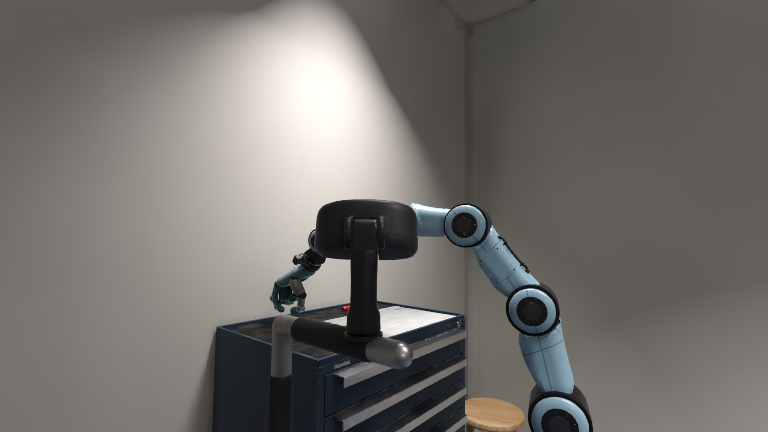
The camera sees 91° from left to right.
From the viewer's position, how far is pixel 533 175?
2117mm

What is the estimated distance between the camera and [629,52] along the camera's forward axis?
1.85 metres

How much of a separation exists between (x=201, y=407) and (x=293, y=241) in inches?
22.20

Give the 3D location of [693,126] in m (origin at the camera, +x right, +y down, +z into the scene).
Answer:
(1.375, -0.397, 1.680)

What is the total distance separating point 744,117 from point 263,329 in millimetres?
2056

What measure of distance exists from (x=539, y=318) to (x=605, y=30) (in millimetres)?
1774

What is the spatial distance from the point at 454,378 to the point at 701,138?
4.945ft

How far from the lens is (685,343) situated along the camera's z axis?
1.66 m

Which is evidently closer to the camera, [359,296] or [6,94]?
[359,296]

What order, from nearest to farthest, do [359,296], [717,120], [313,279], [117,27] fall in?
[359,296] → [117,27] → [313,279] → [717,120]

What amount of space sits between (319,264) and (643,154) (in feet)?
5.34

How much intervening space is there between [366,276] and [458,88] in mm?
2086

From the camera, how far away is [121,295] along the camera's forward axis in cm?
94.1

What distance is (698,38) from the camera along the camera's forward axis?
5.527 feet

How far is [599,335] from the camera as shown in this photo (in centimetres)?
187.2

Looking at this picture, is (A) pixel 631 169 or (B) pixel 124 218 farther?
(A) pixel 631 169

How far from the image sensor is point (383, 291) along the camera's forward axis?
1.72 m

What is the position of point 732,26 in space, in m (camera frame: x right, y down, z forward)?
(1.487, -0.808, 1.614)

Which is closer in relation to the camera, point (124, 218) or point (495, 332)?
point (124, 218)

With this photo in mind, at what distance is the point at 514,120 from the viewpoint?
7.227 feet

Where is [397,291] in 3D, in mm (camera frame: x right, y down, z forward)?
(64, 359, 1797)

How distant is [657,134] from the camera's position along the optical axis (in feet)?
5.78

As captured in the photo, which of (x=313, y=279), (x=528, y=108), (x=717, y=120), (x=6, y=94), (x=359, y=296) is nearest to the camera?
(x=359, y=296)
